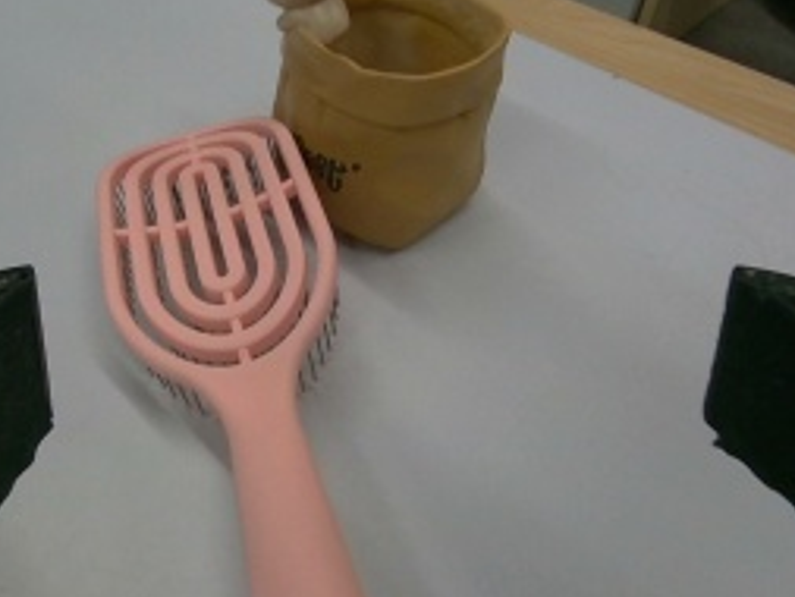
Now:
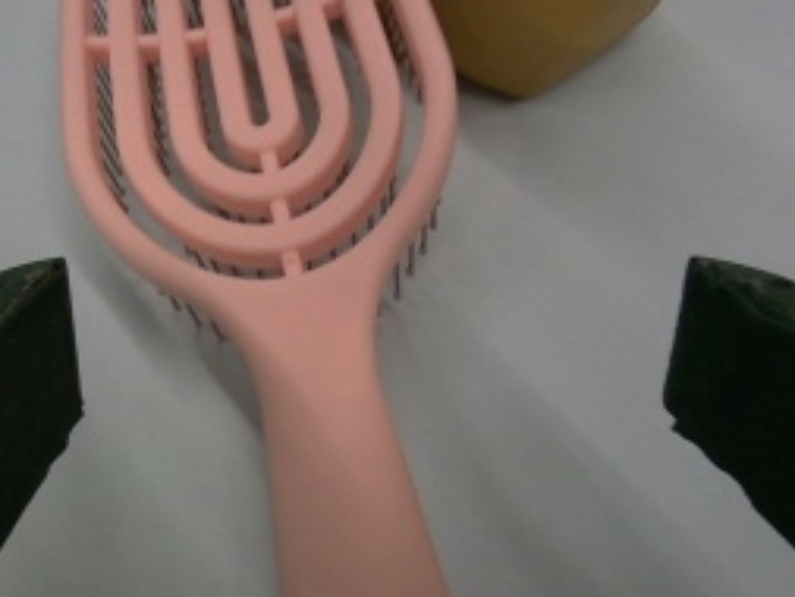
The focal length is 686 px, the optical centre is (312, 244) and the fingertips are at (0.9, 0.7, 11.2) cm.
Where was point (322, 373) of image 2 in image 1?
[263, 418]
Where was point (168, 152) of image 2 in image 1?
[165, 296]
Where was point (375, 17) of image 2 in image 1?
[288, 209]
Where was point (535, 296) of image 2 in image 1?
[407, 375]
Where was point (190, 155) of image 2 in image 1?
[180, 296]
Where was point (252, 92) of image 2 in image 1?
[217, 257]
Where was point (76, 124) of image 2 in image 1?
[112, 282]
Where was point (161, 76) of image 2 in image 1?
[161, 251]
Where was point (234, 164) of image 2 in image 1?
[207, 300]
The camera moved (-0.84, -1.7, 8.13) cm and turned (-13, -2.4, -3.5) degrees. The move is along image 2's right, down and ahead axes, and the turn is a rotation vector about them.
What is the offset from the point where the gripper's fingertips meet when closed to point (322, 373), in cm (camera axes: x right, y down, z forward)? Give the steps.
In image 1: (263, 418)
Lens distortion: small
With the camera's turn undone = (263, 418) rotated by (13, 2.4, 3.5) degrees = (287, 256)
Shift in y = 256 − 373 = -117 px
Pixels from centre = 256 − 244 = 12 px
Depth = (focal length × move down − pixels from centre × move ahead) ÷ shift = (686 × (-1.7) − 12 × 8.13) ÷ (-117) = (-1166.2 − 97.56) ÷ (-117) = -1263.76 ÷ (-117) = 10.8 cm
Right of the camera = (x − centre x) × depth ÷ focal length = (322 − 312) × 10.8 ÷ 686 = 0.2 cm
Down from the camera = (y − centre y) × depth ÷ focal length = (373 − 244) × 10.8 ÷ 686 = 2.0 cm
From the fingertips = (right, down, depth) − fingertips = (0.2, 2.0, 10.8) − (0.9, 0.7, 11.2) = (-0.7, 1.3, -0.4) cm
Is that point where the fingertips would close? maybe
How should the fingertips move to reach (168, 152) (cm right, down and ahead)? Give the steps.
In image 1: (165, 296)
Lens distortion: small
With the camera's turn undone = (165, 296) rotated by (13, 2.4, 3.5) degrees = (195, 131)
Shift in x = 195 − 168 = 27 px
Pixels from centre = 195 − 312 = -117 px
Depth = (focal length × move right − pixels from centre × move ahead) ÷ shift = (686 × (-0.84) − (-117) × 8.13) ÷ 27 = (-576.24 − (-951.21)) ÷ 27 = 374.97 ÷ 27 = 13.9 cm
Right of the camera = (x − centre x) × depth ÷ focal length = (168 − 312) × 13.9 ÷ 686 = -2.9 cm
Down from the camera = (y − centre y) × depth ÷ focal length = (152 − 244) × 13.9 ÷ 686 = -1.9 cm
From the fingertips = (right, down, depth) − fingertips = (-2.9, -1.9, 13.9) − (0.9, 0.7, 11.2) = (-3.8, -2.6, 2.7) cm
Is that point where the fingertips would close? no
